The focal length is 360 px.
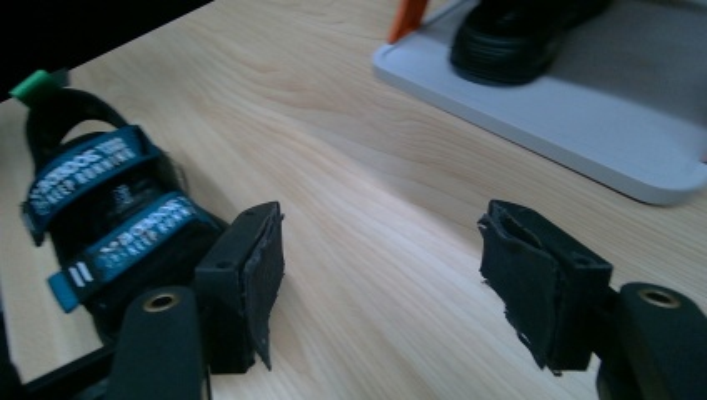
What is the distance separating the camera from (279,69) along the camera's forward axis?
0.348 m

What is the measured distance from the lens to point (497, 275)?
9.1 centimetres

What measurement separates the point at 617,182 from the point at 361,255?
149mm

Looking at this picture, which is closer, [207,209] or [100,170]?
[100,170]

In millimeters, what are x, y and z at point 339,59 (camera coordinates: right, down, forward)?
(-13, -132, 341)

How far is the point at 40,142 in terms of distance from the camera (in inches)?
7.85

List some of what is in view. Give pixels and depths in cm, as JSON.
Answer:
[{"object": "sandal", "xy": [109, 225], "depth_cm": 16.6}]

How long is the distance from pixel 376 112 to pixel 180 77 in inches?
8.63

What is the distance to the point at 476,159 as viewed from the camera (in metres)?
0.237

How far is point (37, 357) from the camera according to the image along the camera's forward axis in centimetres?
20.1

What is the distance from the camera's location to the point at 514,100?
251 millimetres

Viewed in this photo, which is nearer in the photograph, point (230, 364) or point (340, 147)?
point (230, 364)

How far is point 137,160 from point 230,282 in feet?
0.445

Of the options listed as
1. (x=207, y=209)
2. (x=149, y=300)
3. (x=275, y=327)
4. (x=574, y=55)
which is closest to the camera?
(x=149, y=300)

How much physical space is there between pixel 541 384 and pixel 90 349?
9.04 inches

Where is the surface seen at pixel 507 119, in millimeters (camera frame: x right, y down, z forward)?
(102, -53, 238)

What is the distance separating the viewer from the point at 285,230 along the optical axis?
0.743 ft

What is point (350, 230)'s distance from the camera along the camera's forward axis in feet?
0.717
